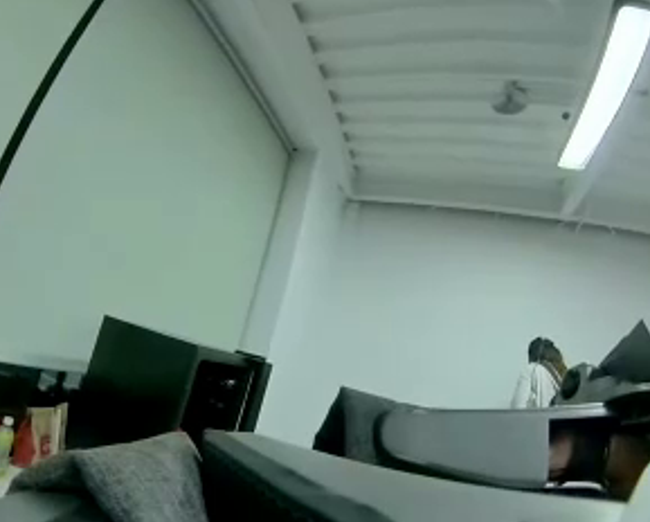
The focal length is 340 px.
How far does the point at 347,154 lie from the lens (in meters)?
3.044

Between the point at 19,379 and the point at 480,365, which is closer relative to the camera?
the point at 19,379

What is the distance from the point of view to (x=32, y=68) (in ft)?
2.234

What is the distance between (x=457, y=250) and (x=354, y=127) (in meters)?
1.405

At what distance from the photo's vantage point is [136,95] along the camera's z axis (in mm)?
1099

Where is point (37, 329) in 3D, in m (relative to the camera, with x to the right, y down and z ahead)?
(-0.881, 0.222, 0.793)

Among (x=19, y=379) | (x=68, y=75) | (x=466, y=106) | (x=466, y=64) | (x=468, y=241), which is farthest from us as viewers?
(x=468, y=241)

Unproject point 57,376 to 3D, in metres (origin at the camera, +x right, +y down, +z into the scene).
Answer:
(-1.288, 0.599, 1.276)

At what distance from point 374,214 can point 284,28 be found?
198.7 cm

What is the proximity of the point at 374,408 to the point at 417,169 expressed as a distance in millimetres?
3242

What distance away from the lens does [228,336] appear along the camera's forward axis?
198.0 centimetres

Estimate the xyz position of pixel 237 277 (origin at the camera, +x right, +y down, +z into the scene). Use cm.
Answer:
(-51.6, 10.1, 199.8)

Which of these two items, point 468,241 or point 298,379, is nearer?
point 298,379

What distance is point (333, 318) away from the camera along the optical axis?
3.128 metres

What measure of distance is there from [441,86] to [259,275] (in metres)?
1.731

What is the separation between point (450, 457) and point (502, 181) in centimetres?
337.5

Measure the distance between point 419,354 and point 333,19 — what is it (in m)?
2.524

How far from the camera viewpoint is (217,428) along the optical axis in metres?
0.986

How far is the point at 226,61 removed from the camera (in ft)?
5.421

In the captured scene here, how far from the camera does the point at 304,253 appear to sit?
8.130ft

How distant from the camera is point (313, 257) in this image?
2705 millimetres

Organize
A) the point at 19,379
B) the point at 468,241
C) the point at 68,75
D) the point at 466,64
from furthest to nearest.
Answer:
the point at 468,241, the point at 466,64, the point at 19,379, the point at 68,75
